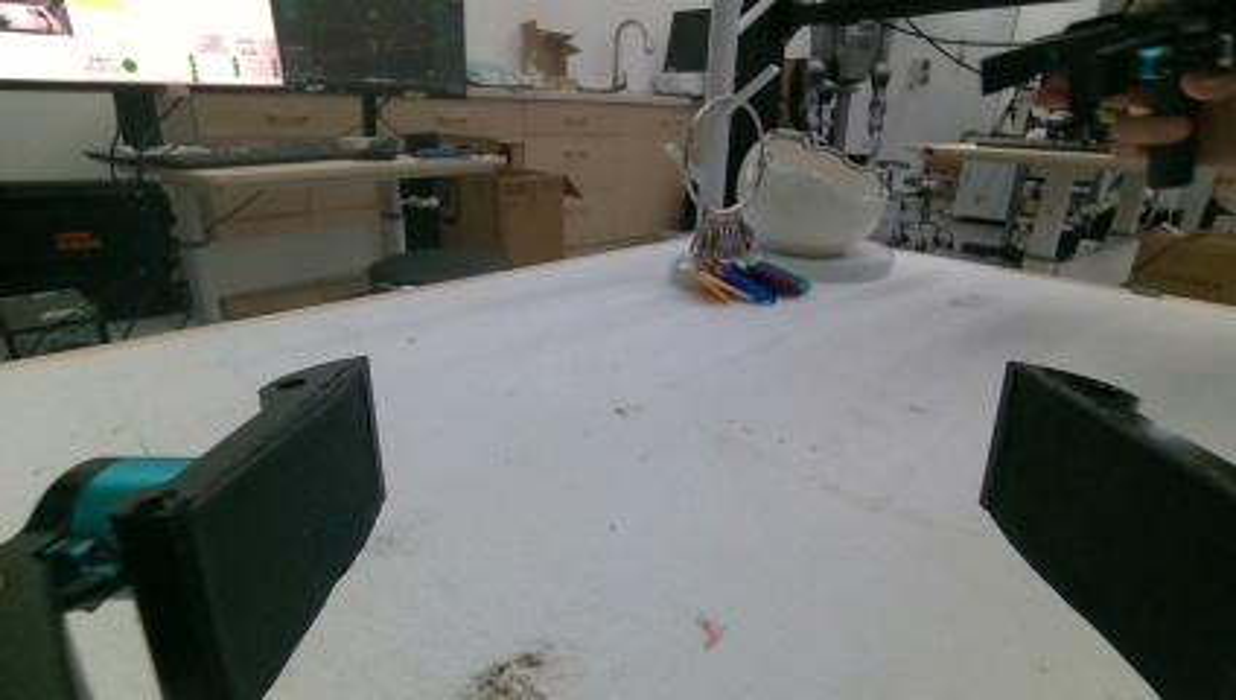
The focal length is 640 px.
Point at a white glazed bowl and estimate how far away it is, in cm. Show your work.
Pixel: (811, 211)
Edge pixels: (763, 181), (871, 233)
Size in the image = √((871 - 763)² + (233 - 181)²) = 120 px
Physical size ≈ 10.7 cm
Distance = focal length · physical size / size in the image = 640 · 10.7 / 120 = 57.1 cm
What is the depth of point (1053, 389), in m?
0.08
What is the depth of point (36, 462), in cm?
24.7
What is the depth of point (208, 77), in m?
1.50
